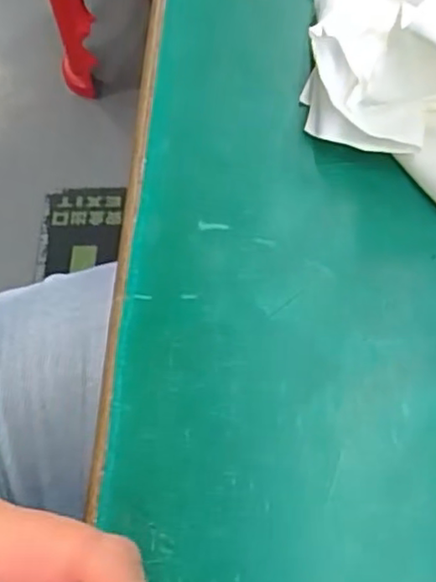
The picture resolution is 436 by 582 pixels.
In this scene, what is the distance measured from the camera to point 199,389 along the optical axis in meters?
0.189

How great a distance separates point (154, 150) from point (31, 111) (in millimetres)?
1182

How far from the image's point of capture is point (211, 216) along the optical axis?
21.6cm

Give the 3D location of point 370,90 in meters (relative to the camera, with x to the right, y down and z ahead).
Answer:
(0.048, -0.061, 0.197)

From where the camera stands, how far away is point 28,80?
1377mm

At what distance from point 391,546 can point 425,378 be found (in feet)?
0.164

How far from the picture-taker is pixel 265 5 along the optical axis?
0.264 meters

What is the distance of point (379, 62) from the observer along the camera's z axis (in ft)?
0.632

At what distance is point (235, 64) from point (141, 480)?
0.158 metres

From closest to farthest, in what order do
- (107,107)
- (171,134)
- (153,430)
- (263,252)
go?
(153,430) → (263,252) → (171,134) → (107,107)

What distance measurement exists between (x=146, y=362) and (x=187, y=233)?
0.046 metres

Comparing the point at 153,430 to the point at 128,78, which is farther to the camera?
the point at 128,78

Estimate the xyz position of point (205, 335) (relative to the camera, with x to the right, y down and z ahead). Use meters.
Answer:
(-0.003, 0.014, 0.197)

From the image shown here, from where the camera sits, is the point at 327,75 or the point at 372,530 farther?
the point at 327,75

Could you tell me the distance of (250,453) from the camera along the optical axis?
17.8 cm

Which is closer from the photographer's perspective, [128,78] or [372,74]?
[372,74]

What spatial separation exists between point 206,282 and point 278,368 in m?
0.038

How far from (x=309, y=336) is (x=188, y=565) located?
0.074 metres

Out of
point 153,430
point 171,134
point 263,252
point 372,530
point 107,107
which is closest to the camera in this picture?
point 372,530

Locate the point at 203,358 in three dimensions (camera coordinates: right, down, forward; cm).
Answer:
(-0.4, 2.1, 19.4)

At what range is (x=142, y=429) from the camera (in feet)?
0.609

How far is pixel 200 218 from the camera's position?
21.6cm

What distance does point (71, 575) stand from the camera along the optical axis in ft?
0.464
